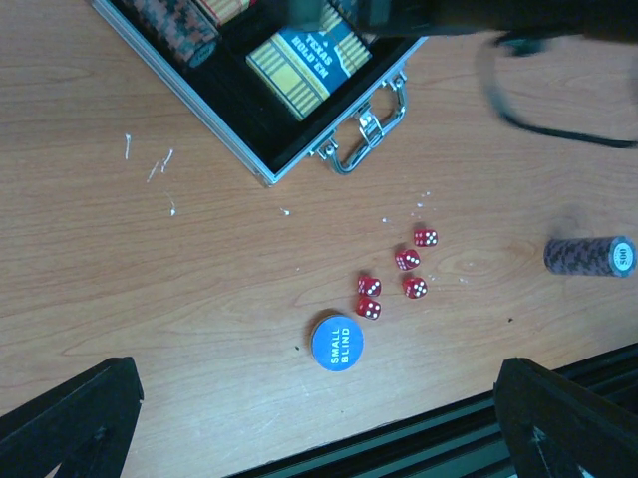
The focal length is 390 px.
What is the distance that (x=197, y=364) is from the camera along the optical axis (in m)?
0.305

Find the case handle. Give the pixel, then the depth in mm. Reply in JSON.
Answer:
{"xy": [364, 129], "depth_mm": 342}

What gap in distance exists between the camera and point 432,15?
16.2cm

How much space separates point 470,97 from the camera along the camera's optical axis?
1.319ft

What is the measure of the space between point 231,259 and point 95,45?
0.192 metres

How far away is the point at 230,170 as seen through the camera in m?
0.320

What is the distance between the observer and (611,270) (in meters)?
0.365

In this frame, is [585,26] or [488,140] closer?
[585,26]

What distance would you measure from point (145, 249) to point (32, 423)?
0.251 meters

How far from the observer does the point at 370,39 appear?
339 mm

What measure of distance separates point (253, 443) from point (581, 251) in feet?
1.181

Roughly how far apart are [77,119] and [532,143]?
1.445 ft

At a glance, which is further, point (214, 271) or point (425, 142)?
point (425, 142)

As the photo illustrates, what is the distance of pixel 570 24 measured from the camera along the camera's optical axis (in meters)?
0.131

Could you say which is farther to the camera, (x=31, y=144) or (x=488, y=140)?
(x=488, y=140)

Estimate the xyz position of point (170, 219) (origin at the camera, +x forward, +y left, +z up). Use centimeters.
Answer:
(30.4, 11.3, 1.7)

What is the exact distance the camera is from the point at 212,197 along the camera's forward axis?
315mm

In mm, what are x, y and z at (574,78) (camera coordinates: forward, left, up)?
(452, -305, 191)

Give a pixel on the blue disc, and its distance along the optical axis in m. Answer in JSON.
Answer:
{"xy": [337, 344], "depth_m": 0.331}
